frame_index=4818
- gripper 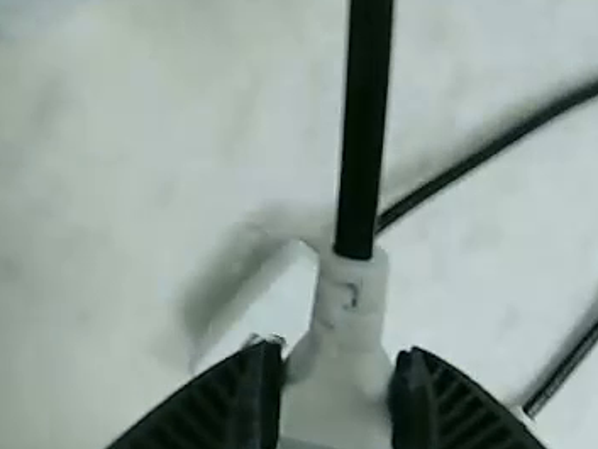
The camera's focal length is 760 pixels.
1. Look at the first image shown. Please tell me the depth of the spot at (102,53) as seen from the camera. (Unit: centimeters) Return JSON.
{"result_cm": 21.6}
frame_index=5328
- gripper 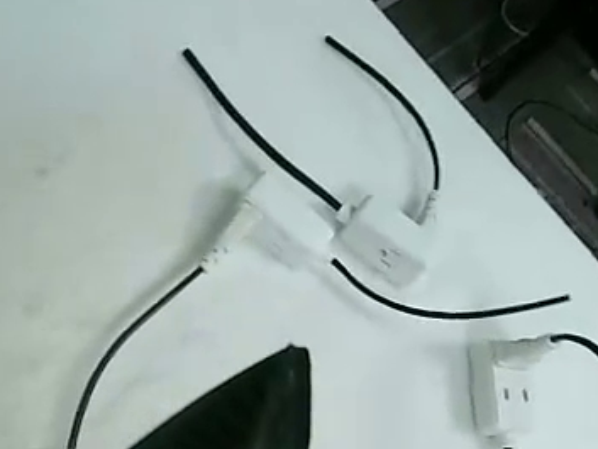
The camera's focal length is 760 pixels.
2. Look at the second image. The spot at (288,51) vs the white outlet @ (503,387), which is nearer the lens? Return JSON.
{"result": "white outlet @ (503,387)"}
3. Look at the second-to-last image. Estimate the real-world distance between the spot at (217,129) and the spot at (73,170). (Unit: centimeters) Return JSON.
{"result_cm": 4.3}
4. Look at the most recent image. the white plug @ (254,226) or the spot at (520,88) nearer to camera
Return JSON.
{"result": "white plug @ (254,226)"}
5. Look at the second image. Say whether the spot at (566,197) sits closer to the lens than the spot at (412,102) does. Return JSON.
{"result": false}
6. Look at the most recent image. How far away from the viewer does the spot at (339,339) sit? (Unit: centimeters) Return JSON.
{"result_cm": 39.5}
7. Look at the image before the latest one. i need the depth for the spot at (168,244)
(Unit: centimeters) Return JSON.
{"result_cm": 23.2}
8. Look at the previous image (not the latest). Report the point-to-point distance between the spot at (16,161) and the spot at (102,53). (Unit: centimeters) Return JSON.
{"result_cm": 4.0}
